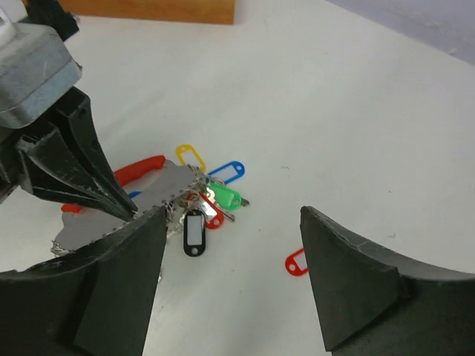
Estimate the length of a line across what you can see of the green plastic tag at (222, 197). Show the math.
Physical size ≈ 2.1 cm
Edges: (219, 206), (227, 188)
Apparent size = sqrt((227 - 219)^2 + (206 - 188)^2) = 20 px
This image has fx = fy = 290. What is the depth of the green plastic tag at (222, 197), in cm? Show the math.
Distance = focal length * physical size / apparent size = 290 * 2.1 / 20 = 30.4 cm
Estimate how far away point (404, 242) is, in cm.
30.4
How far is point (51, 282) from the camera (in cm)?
5.7
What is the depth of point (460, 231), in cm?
31.5
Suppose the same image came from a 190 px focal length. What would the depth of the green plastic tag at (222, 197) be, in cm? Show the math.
Distance = focal length * physical size / apparent size = 190 * 2.1 / 20 = 19.9 cm
